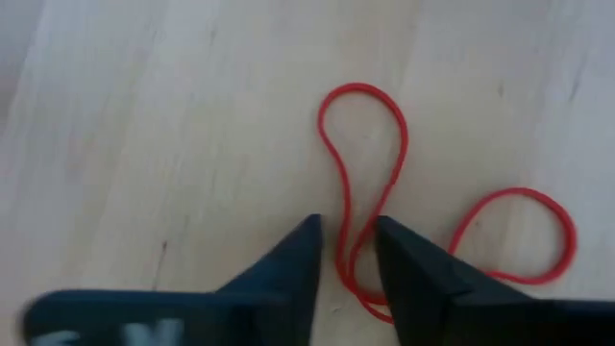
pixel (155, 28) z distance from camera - 9.9 centimetres.
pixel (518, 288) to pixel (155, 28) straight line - 13.7 centimetres.
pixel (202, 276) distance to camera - 9.5 centimetres.
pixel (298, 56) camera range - 9.6 centimetres.
